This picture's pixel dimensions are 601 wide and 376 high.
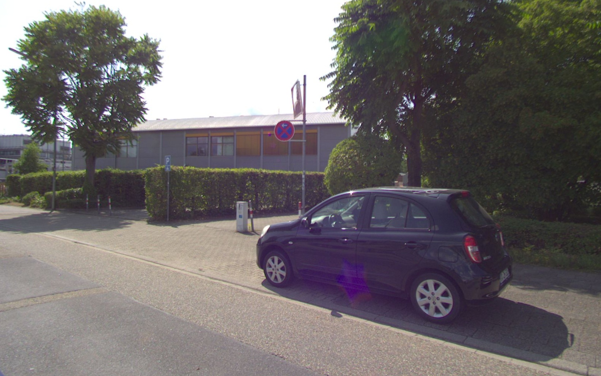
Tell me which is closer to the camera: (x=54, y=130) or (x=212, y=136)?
(x=54, y=130)

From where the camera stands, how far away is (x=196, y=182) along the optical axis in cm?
1614

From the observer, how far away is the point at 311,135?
34875 mm

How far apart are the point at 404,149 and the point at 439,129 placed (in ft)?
3.96

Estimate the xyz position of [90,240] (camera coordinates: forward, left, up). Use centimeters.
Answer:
(1169, 663, -160)

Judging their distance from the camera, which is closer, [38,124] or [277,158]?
[38,124]

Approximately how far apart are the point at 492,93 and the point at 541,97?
100cm

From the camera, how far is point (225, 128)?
37147 millimetres

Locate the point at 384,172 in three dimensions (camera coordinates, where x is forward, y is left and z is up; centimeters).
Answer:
(1006, -220, 39)

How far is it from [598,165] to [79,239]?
14.4 m

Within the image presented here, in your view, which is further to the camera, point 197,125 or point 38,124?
point 197,125

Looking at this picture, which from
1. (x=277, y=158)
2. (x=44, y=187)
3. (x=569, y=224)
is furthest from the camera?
(x=277, y=158)

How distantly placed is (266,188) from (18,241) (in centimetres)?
1100

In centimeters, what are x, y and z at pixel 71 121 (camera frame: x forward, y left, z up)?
(2124, 1334, 374)

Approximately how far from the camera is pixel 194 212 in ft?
56.6

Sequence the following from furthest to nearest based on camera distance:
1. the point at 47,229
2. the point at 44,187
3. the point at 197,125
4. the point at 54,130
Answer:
1. the point at 197,125
2. the point at 44,187
3. the point at 54,130
4. the point at 47,229

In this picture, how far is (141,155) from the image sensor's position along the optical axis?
38.8 meters

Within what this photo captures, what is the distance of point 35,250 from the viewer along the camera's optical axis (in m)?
9.64

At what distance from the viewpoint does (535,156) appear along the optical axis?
9409 mm

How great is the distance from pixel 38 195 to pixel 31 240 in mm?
19653

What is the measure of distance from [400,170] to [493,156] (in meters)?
2.21

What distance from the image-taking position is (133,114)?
22.9 m

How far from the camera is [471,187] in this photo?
9.71 meters
